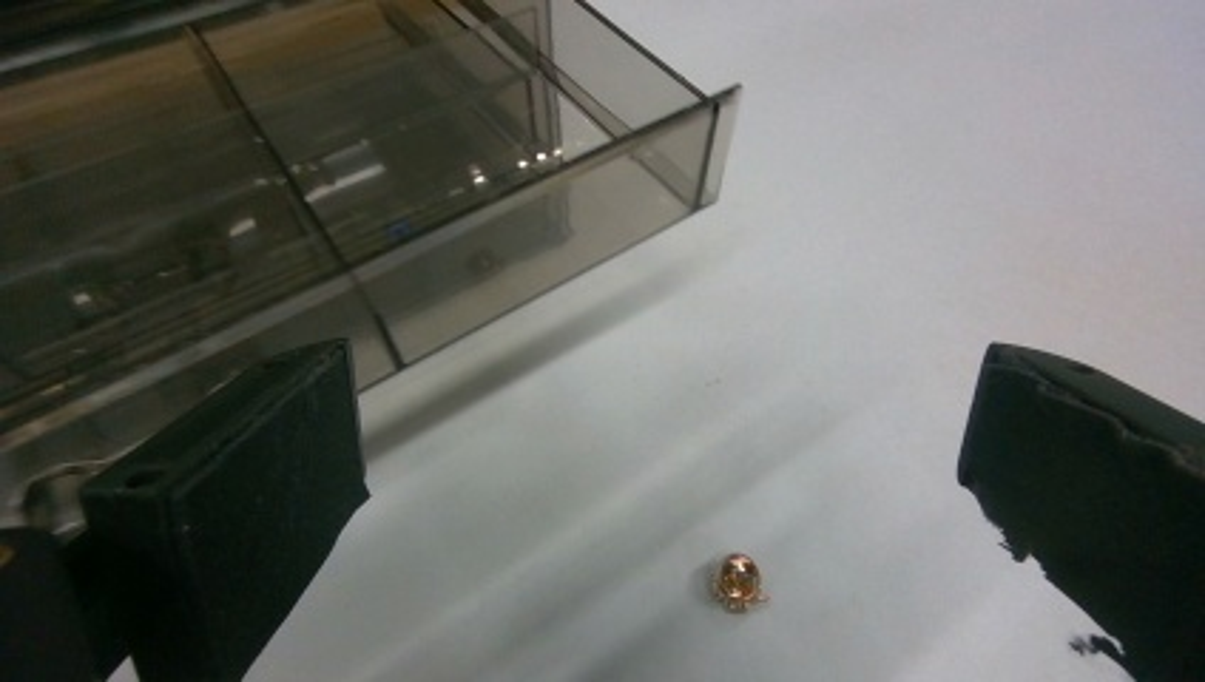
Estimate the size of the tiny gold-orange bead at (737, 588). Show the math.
True size ≈ 1.4 cm
Edge pixels: (737, 555), (737, 612)
Size in the image = 612 - 555 = 57 px
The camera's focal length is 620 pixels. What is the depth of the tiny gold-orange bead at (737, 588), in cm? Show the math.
Distance = focal length · true size / size in the image = 620 · 1.4 / 57 = 15.2 cm
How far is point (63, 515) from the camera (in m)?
0.07
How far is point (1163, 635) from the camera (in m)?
0.06
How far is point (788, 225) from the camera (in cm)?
23.6
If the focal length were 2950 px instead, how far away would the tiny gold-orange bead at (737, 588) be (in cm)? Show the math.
Distance = focal length · true size / size in the image = 2950 · 1.4 / 57 = 72.5 cm
